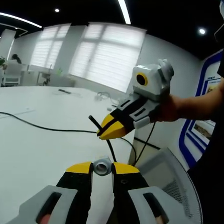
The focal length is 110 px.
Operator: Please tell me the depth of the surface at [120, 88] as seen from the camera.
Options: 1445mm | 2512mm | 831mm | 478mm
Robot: 2512mm
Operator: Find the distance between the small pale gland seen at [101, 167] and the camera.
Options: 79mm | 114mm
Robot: 114mm
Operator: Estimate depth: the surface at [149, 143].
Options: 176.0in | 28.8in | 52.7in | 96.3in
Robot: 96.3in
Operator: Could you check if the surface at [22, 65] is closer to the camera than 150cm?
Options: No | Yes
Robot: No
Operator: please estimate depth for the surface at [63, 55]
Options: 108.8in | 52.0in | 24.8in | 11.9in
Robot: 108.8in
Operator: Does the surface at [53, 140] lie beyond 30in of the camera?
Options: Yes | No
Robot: No
